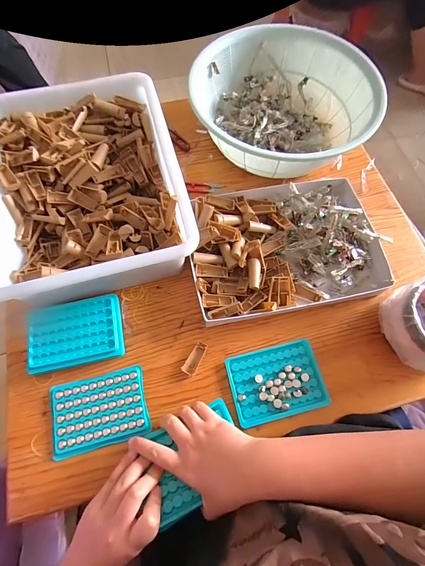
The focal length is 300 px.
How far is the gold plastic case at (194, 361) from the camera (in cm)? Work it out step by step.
Edge pixels: (204, 343), (185, 374)
Real span ~ 5.4 cm
Span in pixels = sqrt((204 - 185)**2 + (374 - 343)**2) = 36 px
Depth = focal length * real span / span in pixels = 300 * 5.4 / 36 = 45.0 cm
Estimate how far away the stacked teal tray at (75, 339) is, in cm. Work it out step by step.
Edge pixels: (27, 344), (122, 324)
Real span ~ 14.4 cm
Span in pixels = sqrt((122 - 27)**2 + (344 - 324)**2) = 97 px
Depth = focal length * real span / span in pixels = 300 * 14.4 / 97 = 44.5 cm
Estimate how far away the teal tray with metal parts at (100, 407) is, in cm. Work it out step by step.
Edge pixels: (52, 425), (145, 401)
Real span ~ 13.3 cm
Span in pixels = sqrt((145 - 52)**2 + (425 - 401)**2) = 96 px
Depth = focal length * real span / span in pixels = 300 * 13.3 / 96 = 41.6 cm
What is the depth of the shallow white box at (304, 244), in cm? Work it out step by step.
Edge pixels: (193, 271), (386, 238)
Real span ~ 31.8 cm
Span in pixels = sqrt((386 - 193)**2 + (271 - 238)**2) = 196 px
Depth = focal length * real span / span in pixels = 300 * 31.8 / 196 = 48.7 cm
